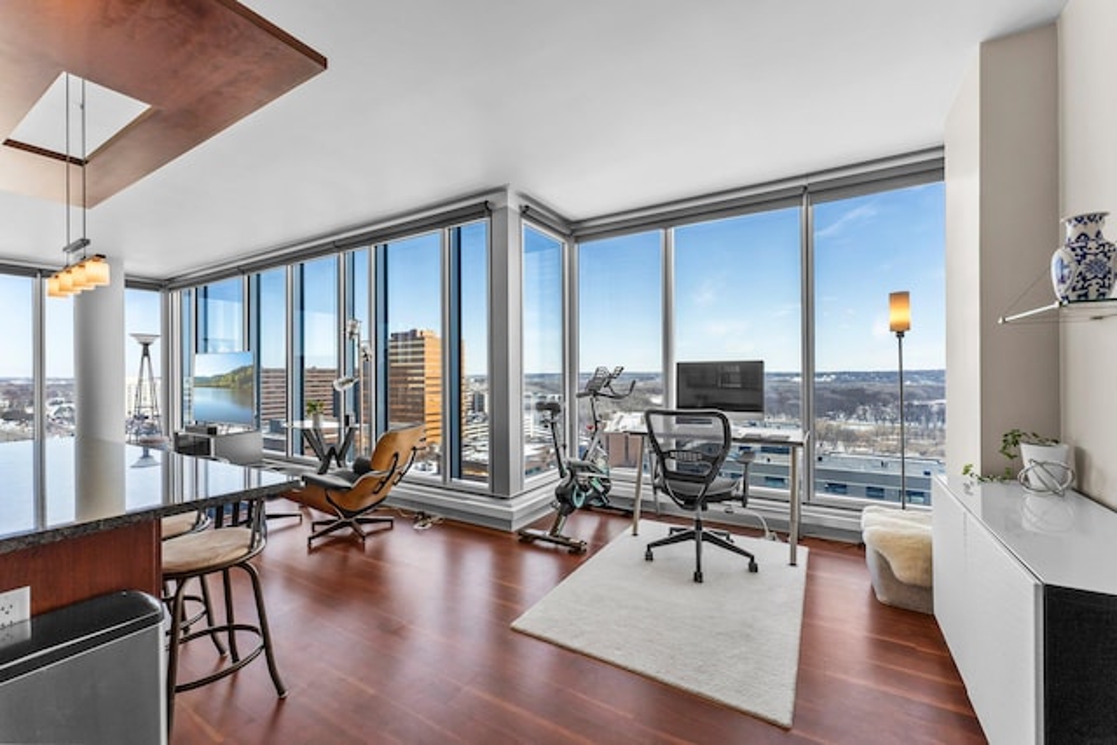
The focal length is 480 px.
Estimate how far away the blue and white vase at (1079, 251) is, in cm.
154.7
